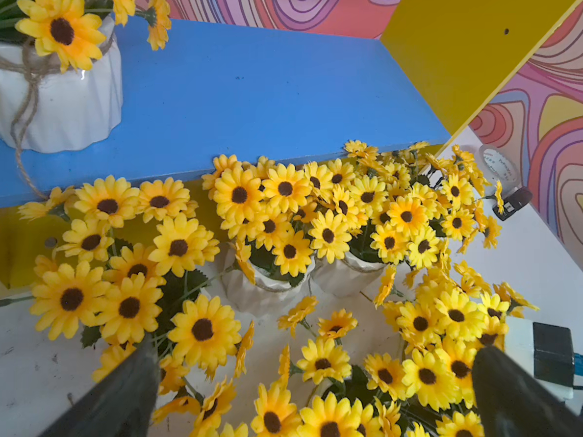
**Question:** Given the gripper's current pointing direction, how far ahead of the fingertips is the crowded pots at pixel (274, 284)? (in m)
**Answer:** roughly 0.169 m

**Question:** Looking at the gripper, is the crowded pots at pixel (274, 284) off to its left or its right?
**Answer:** left

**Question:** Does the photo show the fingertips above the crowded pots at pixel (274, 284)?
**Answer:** no

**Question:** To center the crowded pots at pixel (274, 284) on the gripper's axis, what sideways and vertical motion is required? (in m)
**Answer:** 0.037 m left, 0.134 m down

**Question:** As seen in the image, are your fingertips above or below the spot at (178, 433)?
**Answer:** above

